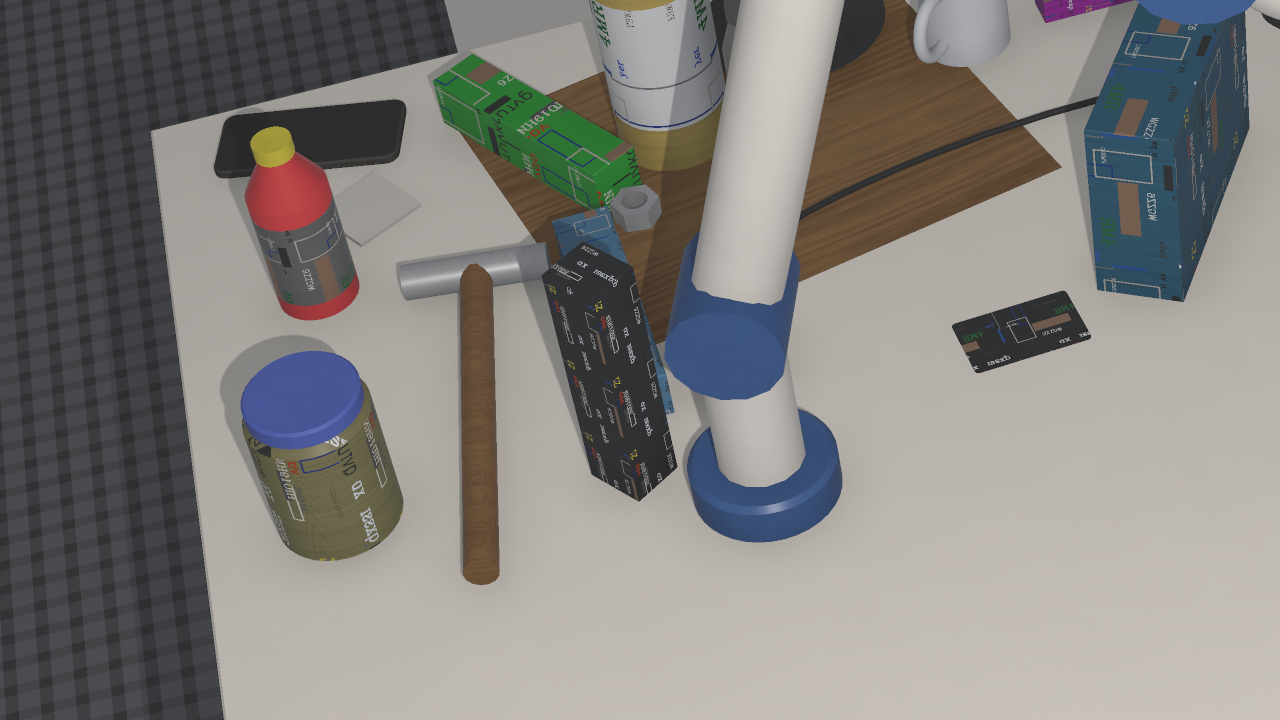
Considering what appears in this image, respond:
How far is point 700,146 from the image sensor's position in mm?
2350

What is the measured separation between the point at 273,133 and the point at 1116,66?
1.978 ft

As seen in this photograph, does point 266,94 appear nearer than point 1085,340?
No

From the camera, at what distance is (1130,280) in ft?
7.12

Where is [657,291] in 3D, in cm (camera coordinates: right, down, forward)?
(1.3, -5.0, 226.5)

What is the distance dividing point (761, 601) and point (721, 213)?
0.930 feet

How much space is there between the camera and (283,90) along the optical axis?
3.81 m

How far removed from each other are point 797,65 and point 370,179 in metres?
0.68

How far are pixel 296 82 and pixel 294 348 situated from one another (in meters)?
1.58

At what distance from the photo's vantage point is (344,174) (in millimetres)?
2424

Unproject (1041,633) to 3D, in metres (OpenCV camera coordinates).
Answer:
(0.256, 0.175, 1.971)

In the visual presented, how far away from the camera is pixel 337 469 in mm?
2058

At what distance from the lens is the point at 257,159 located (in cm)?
222.4

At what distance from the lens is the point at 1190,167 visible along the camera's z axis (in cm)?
212.2

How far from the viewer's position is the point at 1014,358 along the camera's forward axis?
84.76 inches

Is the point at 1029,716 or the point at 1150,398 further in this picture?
the point at 1150,398

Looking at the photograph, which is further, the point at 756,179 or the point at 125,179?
the point at 125,179
